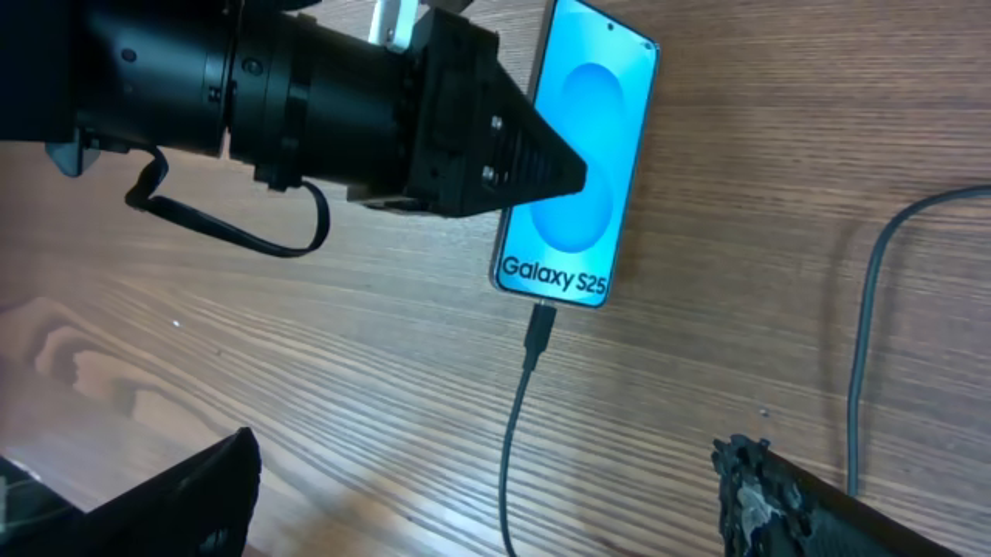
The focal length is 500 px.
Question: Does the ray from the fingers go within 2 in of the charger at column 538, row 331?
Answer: nope

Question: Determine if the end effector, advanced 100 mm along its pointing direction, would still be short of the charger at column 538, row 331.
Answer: yep

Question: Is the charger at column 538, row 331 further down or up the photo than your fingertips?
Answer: up

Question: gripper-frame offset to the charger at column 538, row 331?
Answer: 1.0 in right / 3.1 in down / 7.2 in forward

